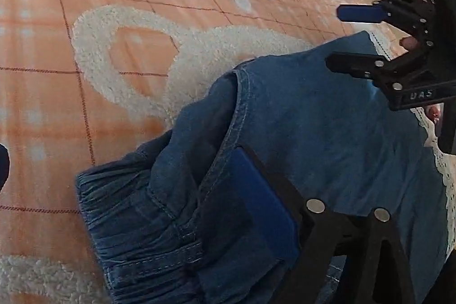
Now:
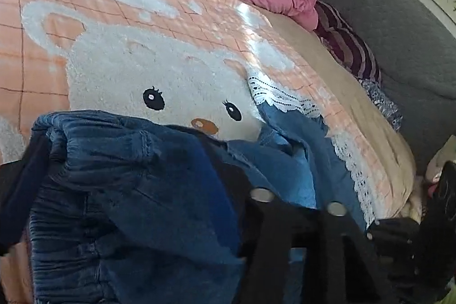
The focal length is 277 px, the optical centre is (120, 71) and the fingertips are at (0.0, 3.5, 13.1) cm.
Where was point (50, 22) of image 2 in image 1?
[123, 47]
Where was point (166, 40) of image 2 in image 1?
[277, 41]
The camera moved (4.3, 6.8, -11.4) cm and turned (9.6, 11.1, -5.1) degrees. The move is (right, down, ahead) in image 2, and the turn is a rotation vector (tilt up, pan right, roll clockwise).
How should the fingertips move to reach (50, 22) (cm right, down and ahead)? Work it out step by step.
Same point in image 1: (123, 47)
Lens distortion: small
With the camera's turn undone = (123, 47) rotated by (-9.6, -11.1, 5.1) degrees = (69, 92)
Parallax in y = 92 - 22 = 70 px
Pixels from centre = 92 - 71 = 21 px
Depth = (focal length × move down - pixels from centre × move ahead) / parallax = (277 × 6.8 - 21 × (-11.4)) / 70 = (1883.6 - (-239.4)) / 70 = 2123 / 70 = 30.3 cm
Right of the camera ≈ -7.8 cm
Down from the camera ≈ -5.6 cm
From the fingertips = (right, down, depth) - fingertips = (-7.8, -5.6, 30.3) - (0.0, 3.5, 13.1) = (-7.8, -9.1, 17.2) cm
If I closed now, would that point be between the fingertips? no
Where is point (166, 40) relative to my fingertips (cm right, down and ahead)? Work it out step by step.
Same point in image 1: (277, 41)
Lens distortion: large, but it has little effect on this depth
With the camera's turn undone = (277, 41) rotated by (-9.6, -11.1, 5.1) degrees = (212, 99)
Parallax in y = 99 - 40 = 59 px
Pixels from centre = 99 - 71 = 28 px
Depth = (focal length × move down - pixels from centre × move ahead) / parallax = (277 × 6.8 - 28 × (-11.4)) / 59 = (1883.6 - (-319.2)) / 59 = 2202.8 / 59 = 37.3 cm
Right of the camera = (x - centre x) × depth / focal length = (166 - 120) × 37.3 / 277 = 6.2 cm
Down from the camera = (y - centre y) × depth / focal length = (40 - 71) × 37.3 / 277 = -4.2 cm
From the fingertips = (right, down, depth) - fingertips = (6.2, -4.2, 37.3) - (0.0, 3.5, 13.1) = (6.2, -7.7, 24.2) cm
If I closed now, would that point be between the fingertips? no
